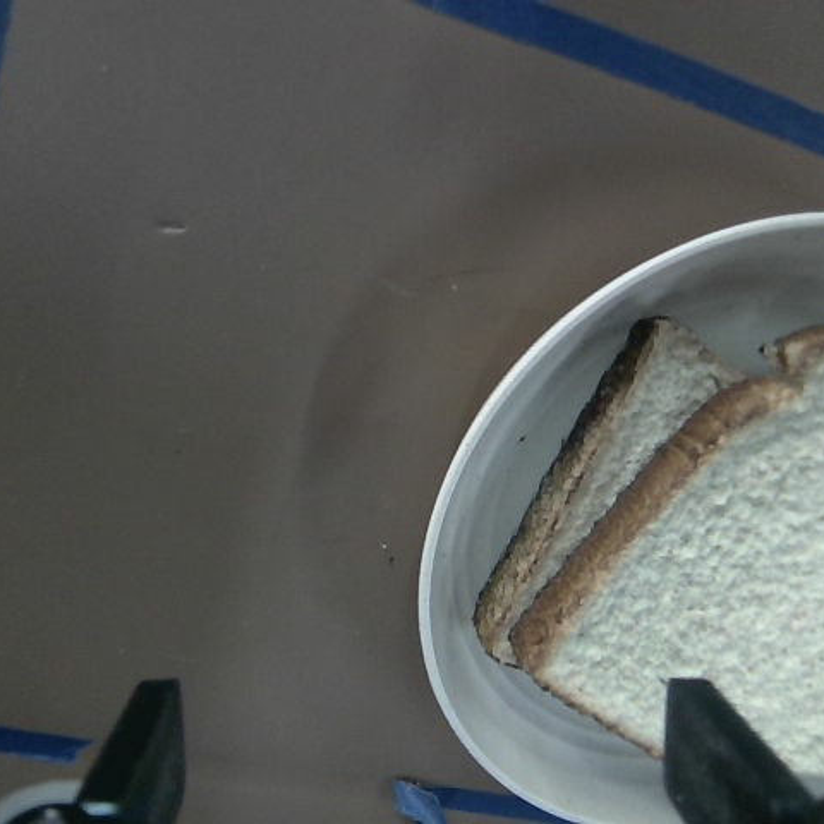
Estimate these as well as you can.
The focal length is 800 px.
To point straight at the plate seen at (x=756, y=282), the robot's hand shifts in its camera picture up.
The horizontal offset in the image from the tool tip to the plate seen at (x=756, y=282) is 9.7 centimeters to the right.
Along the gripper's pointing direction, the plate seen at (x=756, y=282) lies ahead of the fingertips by 6.9 centimeters.
